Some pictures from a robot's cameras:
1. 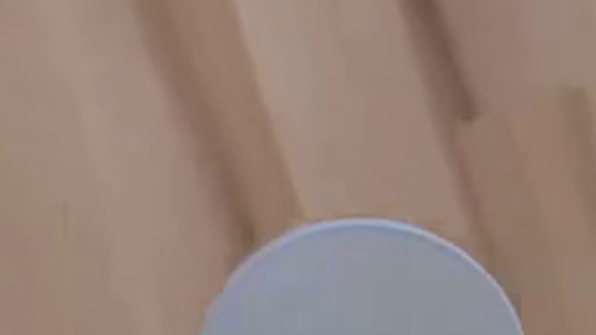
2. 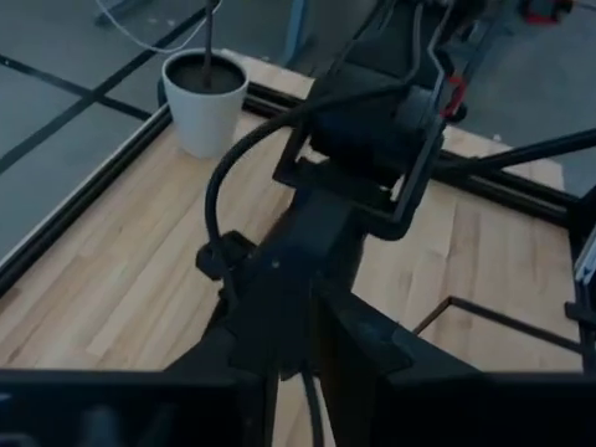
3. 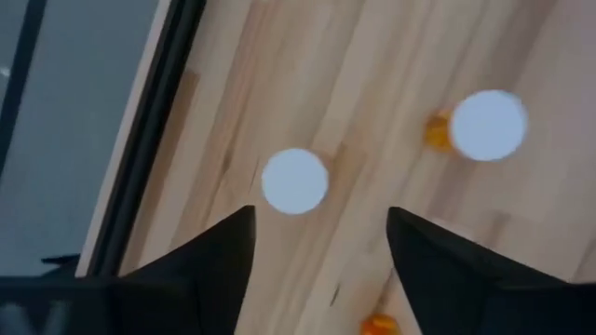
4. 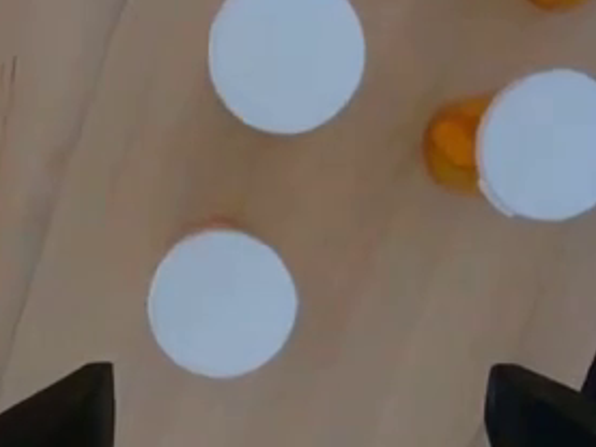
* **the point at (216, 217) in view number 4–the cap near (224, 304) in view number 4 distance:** 70 mm
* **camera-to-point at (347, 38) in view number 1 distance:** 217 mm
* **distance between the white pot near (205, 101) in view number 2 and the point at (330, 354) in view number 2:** 548 mm
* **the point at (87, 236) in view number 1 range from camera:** 211 mm
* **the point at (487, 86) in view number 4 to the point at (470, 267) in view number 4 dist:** 74 mm
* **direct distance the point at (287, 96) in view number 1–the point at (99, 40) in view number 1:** 58 mm
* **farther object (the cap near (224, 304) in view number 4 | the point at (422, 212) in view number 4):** the point at (422, 212) in view number 4
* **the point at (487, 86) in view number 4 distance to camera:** 287 mm
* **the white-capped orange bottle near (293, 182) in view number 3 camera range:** 203 mm
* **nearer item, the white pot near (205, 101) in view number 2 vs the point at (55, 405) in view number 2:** the point at (55, 405) in view number 2
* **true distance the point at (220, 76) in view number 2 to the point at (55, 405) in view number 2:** 664 mm
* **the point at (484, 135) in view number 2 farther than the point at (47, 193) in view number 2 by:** 778 mm
